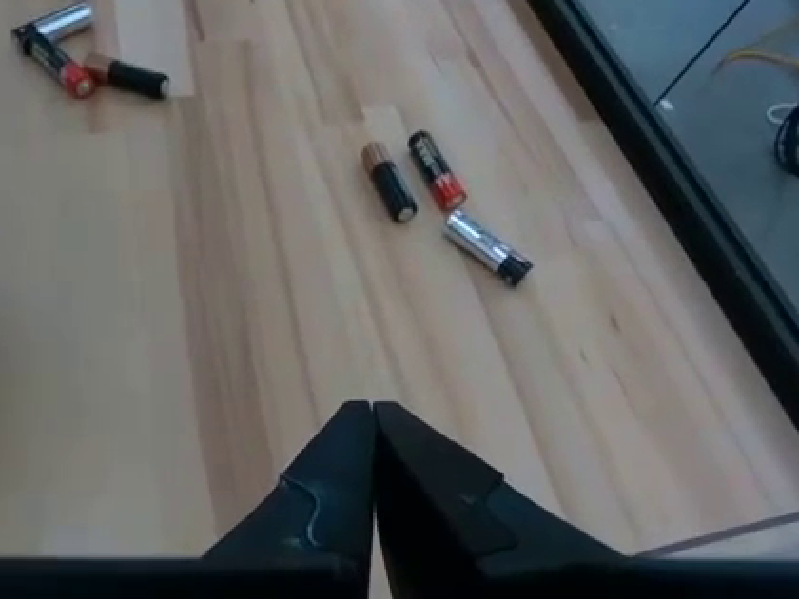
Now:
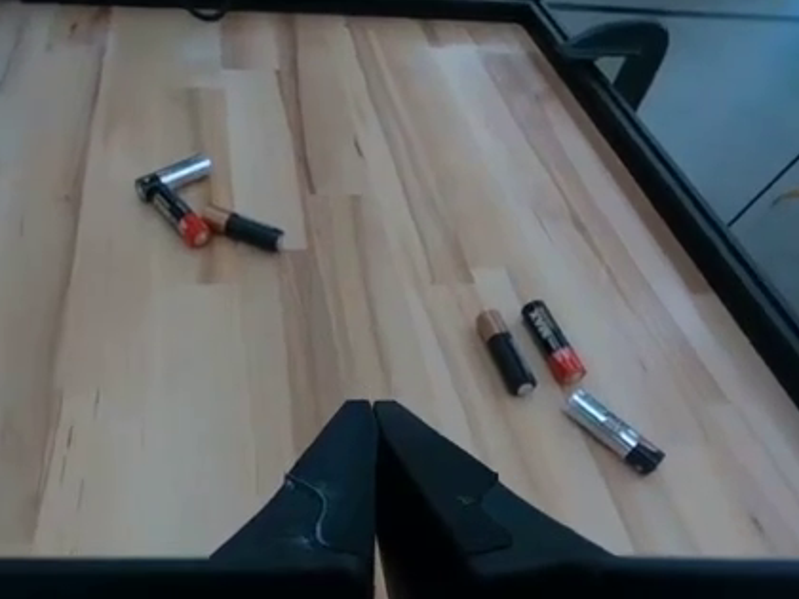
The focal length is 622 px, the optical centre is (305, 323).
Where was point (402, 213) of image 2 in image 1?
[294, 56]
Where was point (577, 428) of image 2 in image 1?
[454, 247]
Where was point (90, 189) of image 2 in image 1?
out of view
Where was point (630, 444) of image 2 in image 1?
[502, 257]
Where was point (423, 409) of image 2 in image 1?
[306, 239]
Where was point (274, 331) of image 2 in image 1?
[161, 175]
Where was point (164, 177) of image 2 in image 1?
[42, 28]
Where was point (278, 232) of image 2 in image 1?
[162, 77]
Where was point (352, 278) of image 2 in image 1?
[241, 121]
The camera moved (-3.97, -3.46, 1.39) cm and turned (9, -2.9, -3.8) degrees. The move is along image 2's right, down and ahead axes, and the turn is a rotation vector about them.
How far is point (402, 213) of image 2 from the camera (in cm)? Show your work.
Same point in image 1: (294, 56)
Lens distortion: small
Without the rotation = (294, 56) rotated by (-9, 2.9, 3.8) degrees = (339, 166)
Shift in x = 339 - 402 = -63 px
Pixels from centre = 339 - 305 = 34 px
Depth = (focal length * move right - pixels from centre * move ahead) / shift = (622 * (-3.97) - 34 * 1.39) / (-63) = (-2469.34 - 47.26) / (-63) = -2516.6 / (-63) = 39.9 cm
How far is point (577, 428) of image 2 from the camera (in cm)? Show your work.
Same point in image 1: (454, 247)
Lens distortion: small
Without the rotation = (454, 247) rotated by (-9, 2.9, 3.8) degrees = (488, 356)
Shift in x = 488 - 577 = -89 px
Pixels from centre = 488 - 305 = 183 px
Depth = (focal length * move right - pixels from centre * move ahead) / shift = (622 * (-3.97) - 183 * 1.39) / (-89) = (-2469.34 - 254.37) / (-89) = -2723.71 / (-89) = 30.6 cm
